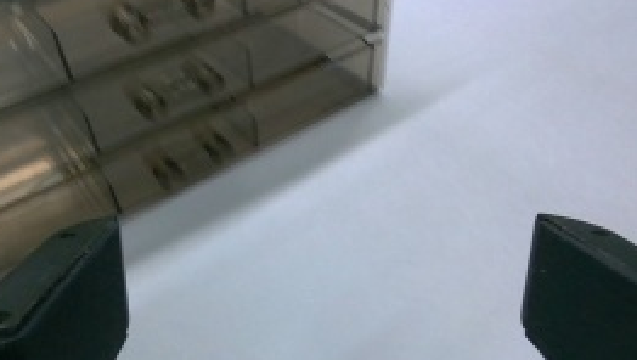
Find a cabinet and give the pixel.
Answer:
x=96, y=86
